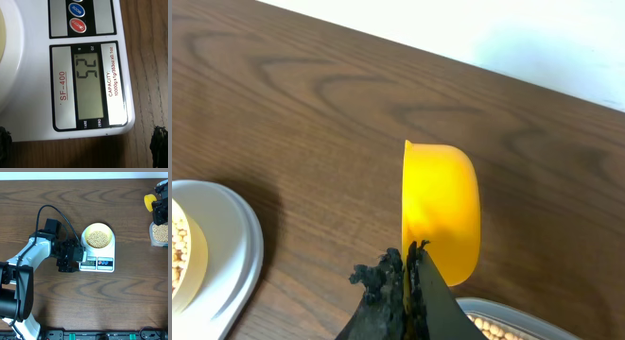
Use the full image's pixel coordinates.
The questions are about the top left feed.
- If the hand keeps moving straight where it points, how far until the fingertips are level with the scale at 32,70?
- 4 centimeters
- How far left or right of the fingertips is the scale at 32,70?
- left: 4 centimeters
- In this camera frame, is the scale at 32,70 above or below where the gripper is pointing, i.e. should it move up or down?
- up
